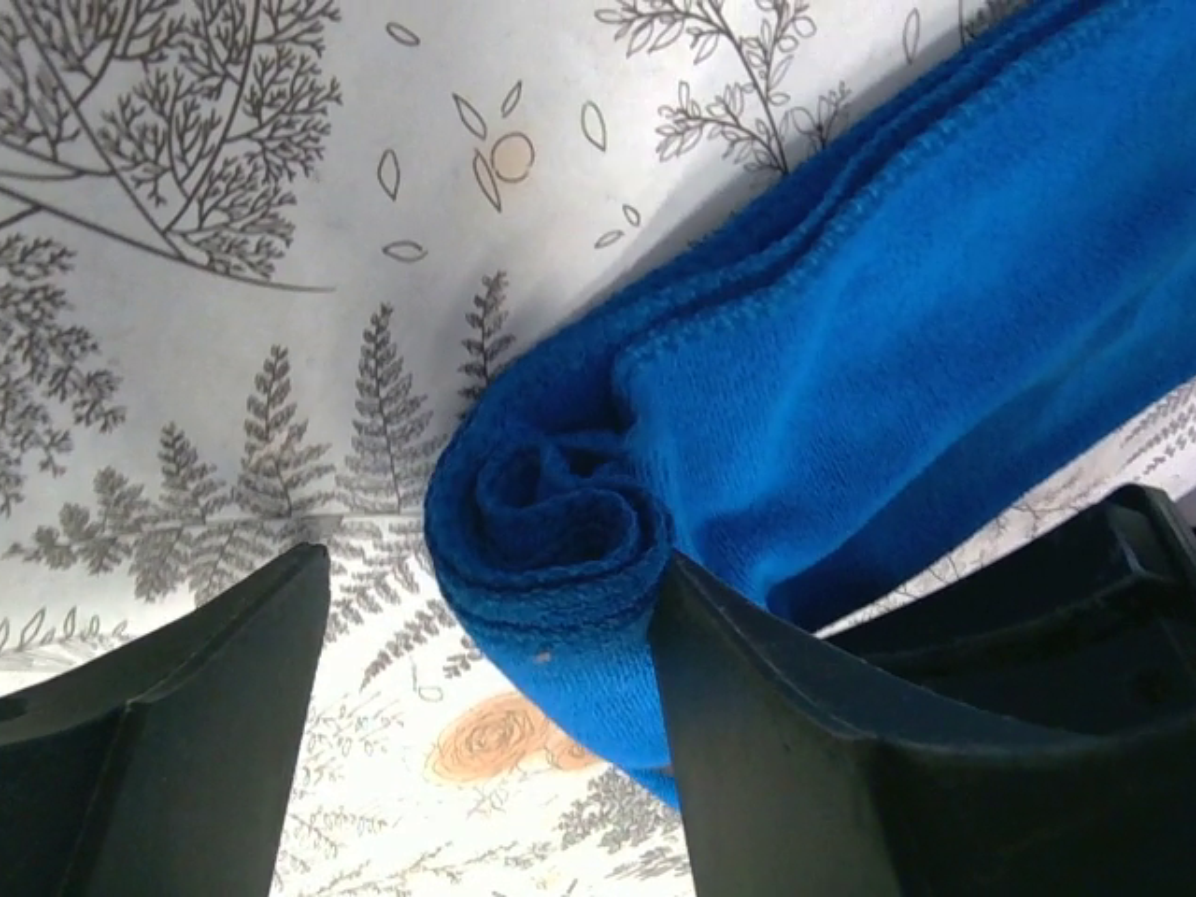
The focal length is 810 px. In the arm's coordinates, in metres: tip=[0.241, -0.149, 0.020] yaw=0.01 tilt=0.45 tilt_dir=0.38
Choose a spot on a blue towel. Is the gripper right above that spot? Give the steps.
Blue towel: pixel (1010, 262)
Spot straight below the gripper: (484, 561)
Offset right in the picture: about 0.119 m
Offset up in the picture: about 0.035 m
Picture right, in the arm's axes = (cos(yaw), sin(yaw)) = (cos(0.01), sin(0.01)) = (1.000, 0.010)
Picture up, in the arm's axes = (-sin(yaw), cos(yaw)) = (-0.010, 1.000)
Move = offset right * picture right + offset up * picture up = 0.119 * (1.000, 0.010) + 0.035 * (-0.010, 1.000) = (0.119, 0.036) m
New position = tip + move = (0.241, -0.149) + (0.119, 0.036) = (0.360, -0.113) m
Length of the move = sqrt(0.119^2 + 0.036^2) = 0.124 m
Lined up (within 0.02 m)? 0.124 >= 0.02, so no
